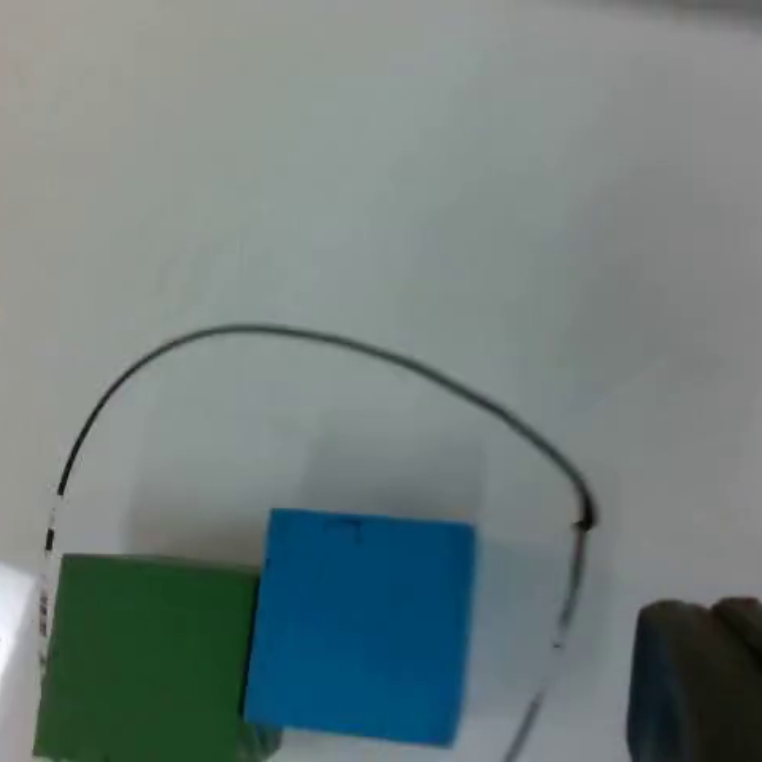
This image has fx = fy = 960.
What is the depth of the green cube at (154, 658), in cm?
24.2
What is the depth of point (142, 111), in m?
0.316
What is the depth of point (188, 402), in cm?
29.5
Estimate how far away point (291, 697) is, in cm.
22.2
